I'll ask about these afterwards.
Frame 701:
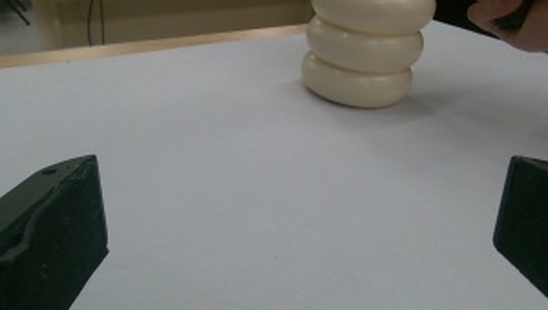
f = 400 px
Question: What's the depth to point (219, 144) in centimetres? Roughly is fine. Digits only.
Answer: 28

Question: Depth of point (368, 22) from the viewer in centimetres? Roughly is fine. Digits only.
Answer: 32

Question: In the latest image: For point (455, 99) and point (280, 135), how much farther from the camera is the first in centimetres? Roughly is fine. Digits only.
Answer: 10

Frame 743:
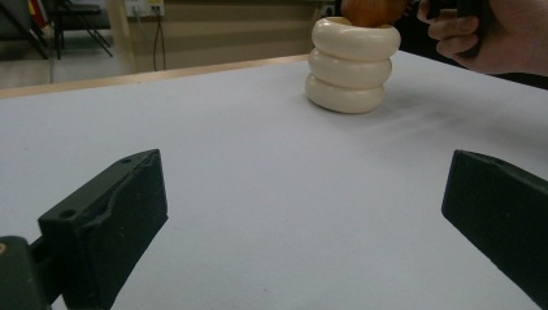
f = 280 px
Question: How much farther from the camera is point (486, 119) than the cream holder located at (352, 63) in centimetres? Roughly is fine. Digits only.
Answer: 5

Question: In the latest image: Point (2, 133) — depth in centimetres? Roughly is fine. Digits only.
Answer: 27

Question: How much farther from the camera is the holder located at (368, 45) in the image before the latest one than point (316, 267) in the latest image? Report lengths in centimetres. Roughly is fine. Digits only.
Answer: 16

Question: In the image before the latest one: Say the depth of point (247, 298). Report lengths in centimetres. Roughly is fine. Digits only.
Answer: 18

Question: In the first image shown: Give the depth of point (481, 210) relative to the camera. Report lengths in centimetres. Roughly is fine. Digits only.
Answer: 25

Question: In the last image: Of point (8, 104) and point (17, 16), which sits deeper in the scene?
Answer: point (17, 16)

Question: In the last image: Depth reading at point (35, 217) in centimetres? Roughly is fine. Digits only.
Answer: 19

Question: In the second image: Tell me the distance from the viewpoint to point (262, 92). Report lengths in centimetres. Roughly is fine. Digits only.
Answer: 40

